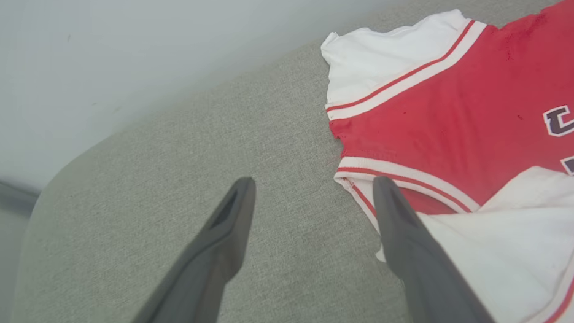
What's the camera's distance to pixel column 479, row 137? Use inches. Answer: Somewhere near 8.5 inches.
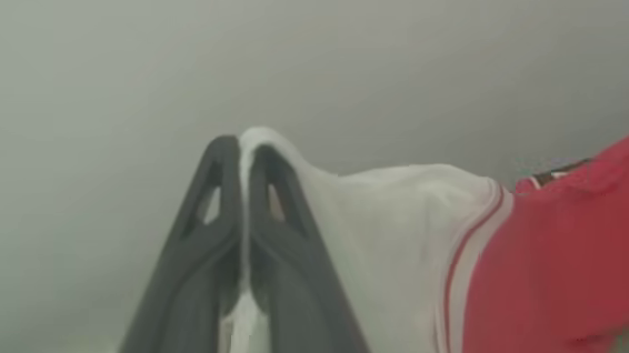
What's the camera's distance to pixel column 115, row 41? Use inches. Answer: Somewhere near 13.4 inches.
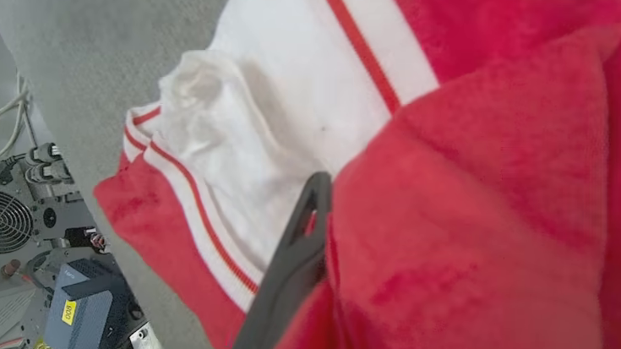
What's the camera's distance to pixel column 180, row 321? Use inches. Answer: Somewhere near 7.1 inches.
